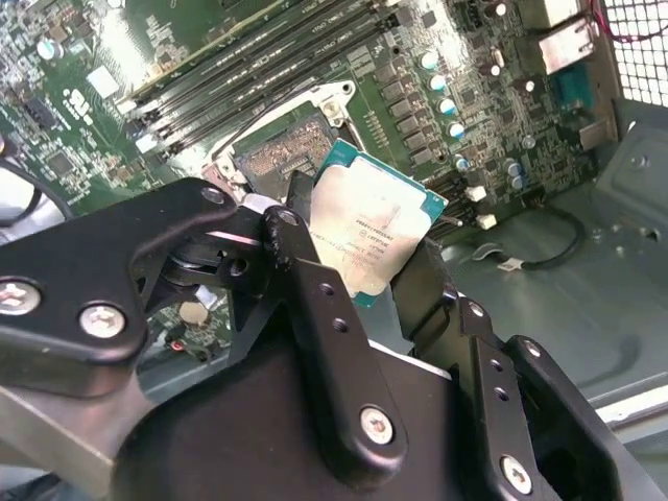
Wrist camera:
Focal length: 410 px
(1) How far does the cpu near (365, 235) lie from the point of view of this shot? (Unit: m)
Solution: I'd say 0.144 meters.
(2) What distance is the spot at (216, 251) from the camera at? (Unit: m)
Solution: That's 0.103 meters.
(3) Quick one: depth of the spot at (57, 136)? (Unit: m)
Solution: 0.237 meters or so.
